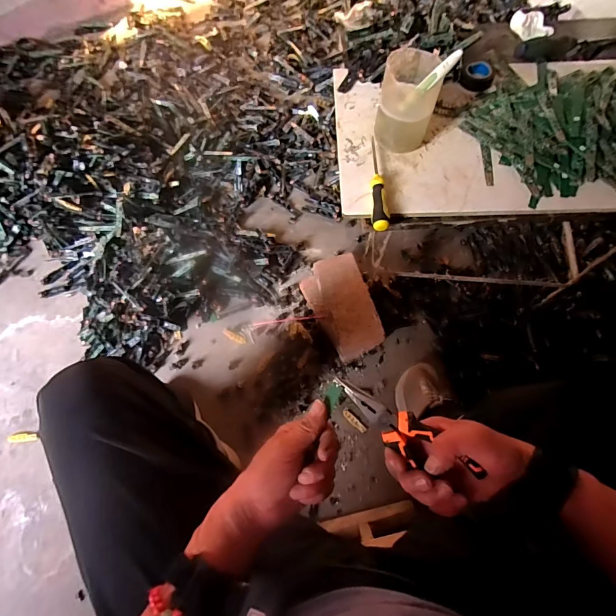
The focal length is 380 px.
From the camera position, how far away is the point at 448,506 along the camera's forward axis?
34.6cm

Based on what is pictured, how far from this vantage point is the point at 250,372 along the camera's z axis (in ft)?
2.817

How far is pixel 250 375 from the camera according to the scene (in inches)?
33.72

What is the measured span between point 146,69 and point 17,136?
47.4cm

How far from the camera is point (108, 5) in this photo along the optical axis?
124.3 cm

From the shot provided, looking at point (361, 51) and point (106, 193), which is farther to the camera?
point (106, 193)

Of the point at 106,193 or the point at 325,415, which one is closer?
the point at 325,415

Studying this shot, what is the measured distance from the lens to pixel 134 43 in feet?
4.009

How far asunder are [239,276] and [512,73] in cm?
66.1

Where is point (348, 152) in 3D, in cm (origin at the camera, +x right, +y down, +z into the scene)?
(5.9, -22.6, 54.5)

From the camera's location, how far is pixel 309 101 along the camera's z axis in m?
1.139

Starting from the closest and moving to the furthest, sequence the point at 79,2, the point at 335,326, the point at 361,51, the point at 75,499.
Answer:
1. the point at 75,499
2. the point at 361,51
3. the point at 335,326
4. the point at 79,2

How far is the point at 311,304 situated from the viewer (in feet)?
2.954

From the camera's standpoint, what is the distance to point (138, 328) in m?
0.860

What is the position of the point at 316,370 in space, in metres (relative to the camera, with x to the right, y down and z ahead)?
(0.019, 0.144, 0.862)

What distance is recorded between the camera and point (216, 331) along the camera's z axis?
2.997 ft

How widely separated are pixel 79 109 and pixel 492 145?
1.119m

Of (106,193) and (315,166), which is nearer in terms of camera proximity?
(106,193)

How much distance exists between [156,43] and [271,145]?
1.813 ft

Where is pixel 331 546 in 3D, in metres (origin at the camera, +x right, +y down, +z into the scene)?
(0.026, 0.267, 0.419)

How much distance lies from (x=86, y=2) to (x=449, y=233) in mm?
1370

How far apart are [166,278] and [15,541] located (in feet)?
1.947

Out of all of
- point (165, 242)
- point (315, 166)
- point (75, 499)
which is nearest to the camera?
point (75, 499)
